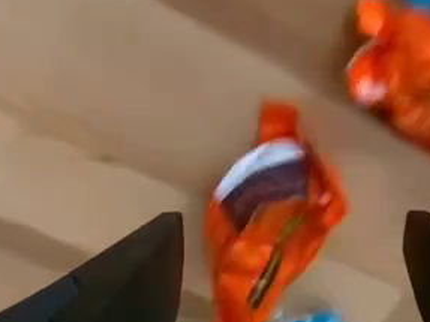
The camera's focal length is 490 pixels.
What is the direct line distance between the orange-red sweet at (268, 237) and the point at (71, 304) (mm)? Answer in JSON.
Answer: {"result_mm": 85}
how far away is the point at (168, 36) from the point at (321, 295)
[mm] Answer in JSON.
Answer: {"result_mm": 115}
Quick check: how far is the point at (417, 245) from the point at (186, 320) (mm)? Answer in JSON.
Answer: {"result_mm": 119}
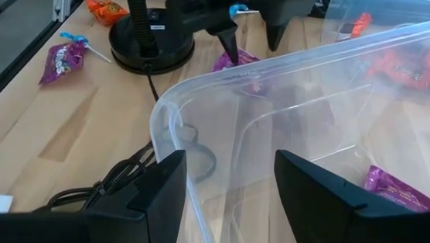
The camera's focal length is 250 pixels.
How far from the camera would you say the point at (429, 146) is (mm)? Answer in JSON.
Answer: {"result_mm": 305}
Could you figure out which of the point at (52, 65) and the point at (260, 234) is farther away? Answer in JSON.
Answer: {"result": "point at (52, 65)"}
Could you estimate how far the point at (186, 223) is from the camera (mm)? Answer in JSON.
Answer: {"result_mm": 241}
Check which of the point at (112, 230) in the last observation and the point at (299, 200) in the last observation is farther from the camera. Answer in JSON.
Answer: {"result": "point at (299, 200) in the last observation"}
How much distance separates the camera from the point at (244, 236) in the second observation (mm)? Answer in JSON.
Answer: {"result_mm": 237}
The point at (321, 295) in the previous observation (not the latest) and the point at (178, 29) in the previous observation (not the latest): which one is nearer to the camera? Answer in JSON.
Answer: {"result": "point at (178, 29) in the previous observation (not the latest)"}
